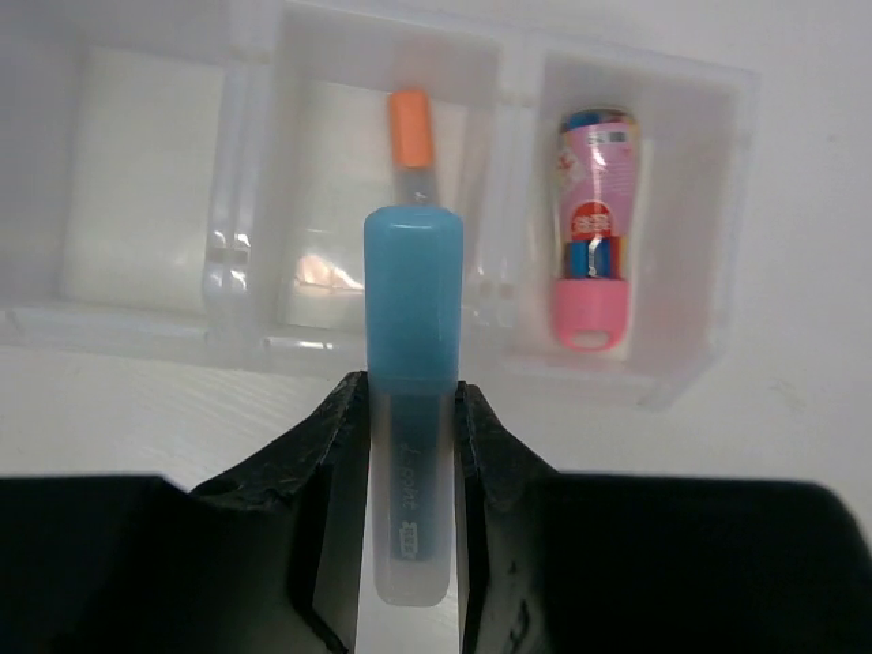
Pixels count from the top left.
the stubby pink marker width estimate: 38 millimeters
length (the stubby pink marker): 131 millimeters
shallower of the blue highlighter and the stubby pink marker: the blue highlighter
